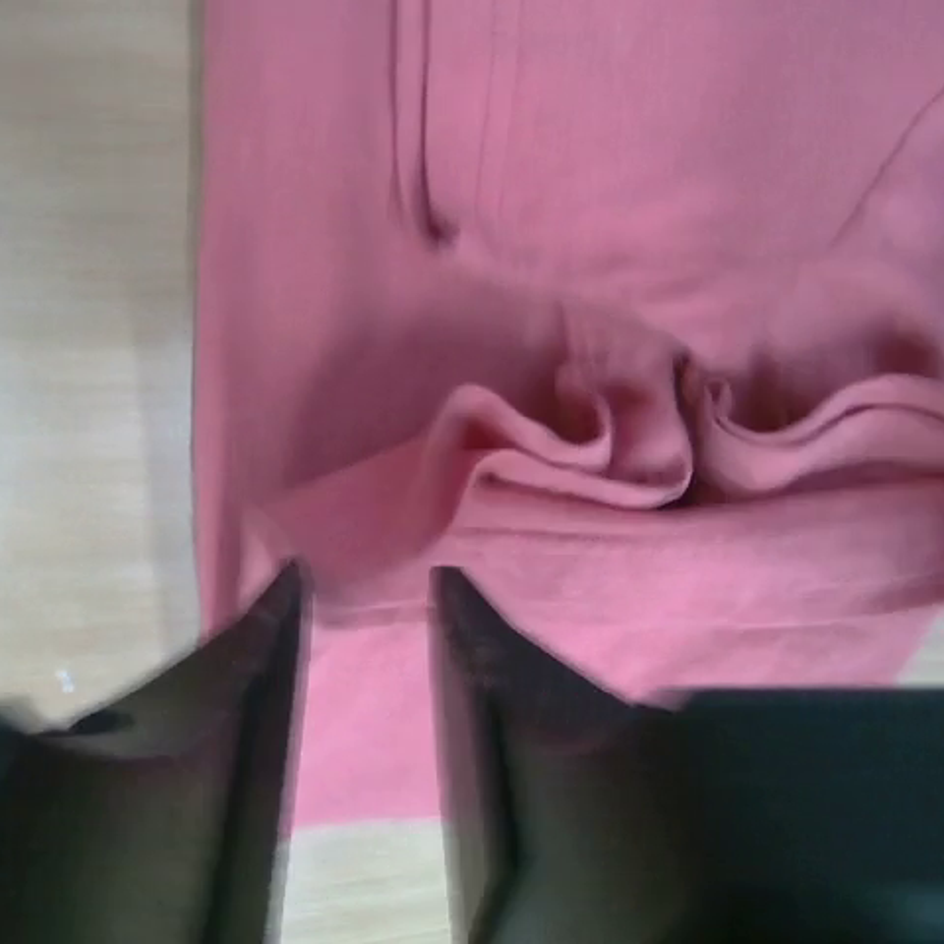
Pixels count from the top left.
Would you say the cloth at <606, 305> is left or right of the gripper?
right
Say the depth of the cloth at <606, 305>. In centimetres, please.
20.6 centimetres
